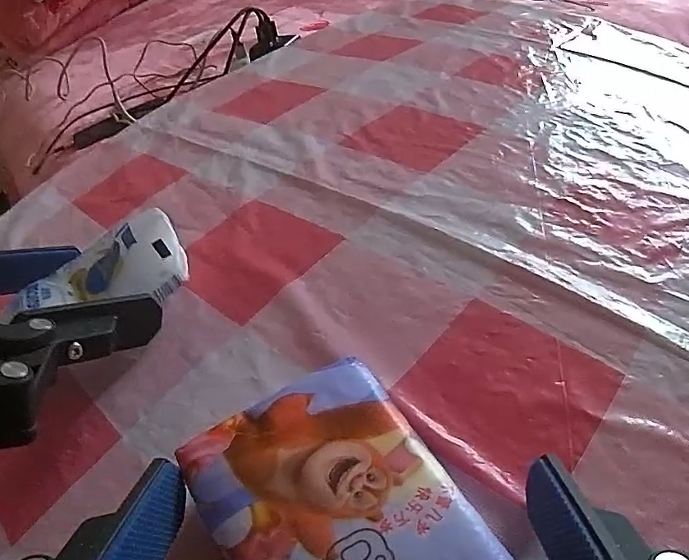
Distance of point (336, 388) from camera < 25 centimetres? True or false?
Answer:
True.
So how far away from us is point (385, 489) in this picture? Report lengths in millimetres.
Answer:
97 millimetres.
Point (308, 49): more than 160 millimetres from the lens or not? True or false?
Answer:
True.
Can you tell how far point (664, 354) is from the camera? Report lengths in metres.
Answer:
0.137 metres.
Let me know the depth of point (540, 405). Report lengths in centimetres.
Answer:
13.4 centimetres.
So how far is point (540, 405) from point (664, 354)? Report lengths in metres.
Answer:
0.048 metres.
